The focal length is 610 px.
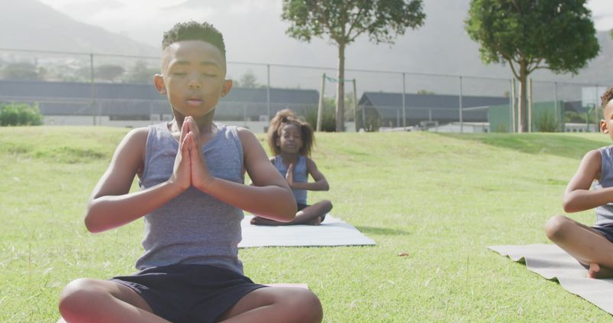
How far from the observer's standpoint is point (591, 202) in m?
3.17

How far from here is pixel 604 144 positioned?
51.7 ft

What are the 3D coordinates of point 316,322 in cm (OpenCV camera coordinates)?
(3, 53, 200)

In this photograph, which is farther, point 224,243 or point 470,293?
point 470,293

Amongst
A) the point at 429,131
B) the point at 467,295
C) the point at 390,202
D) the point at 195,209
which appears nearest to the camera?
the point at 195,209

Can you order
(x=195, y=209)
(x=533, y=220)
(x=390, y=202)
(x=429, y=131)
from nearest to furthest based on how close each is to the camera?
(x=195, y=209) → (x=533, y=220) → (x=390, y=202) → (x=429, y=131)

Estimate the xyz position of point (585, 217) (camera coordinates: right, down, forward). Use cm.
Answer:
(276, 56, 611)

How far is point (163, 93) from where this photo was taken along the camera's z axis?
2.46 m

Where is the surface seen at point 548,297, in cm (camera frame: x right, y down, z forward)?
(111, 62, 283)

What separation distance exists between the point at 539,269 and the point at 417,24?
14.5 meters

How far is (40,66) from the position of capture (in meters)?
19.3

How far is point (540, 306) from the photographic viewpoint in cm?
267

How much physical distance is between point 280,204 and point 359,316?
29.0 inches

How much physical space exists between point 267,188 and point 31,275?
6.16 ft

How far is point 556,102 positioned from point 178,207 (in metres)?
22.0

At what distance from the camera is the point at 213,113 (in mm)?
2448

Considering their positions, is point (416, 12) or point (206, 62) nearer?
point (206, 62)

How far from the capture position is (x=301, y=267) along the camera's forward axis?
11.6ft

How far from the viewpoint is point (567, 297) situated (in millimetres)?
2838

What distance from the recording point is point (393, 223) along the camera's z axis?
5.59 metres

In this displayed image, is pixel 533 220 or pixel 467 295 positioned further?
pixel 533 220

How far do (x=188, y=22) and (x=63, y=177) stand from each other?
26.4 ft

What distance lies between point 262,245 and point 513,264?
1.69 metres
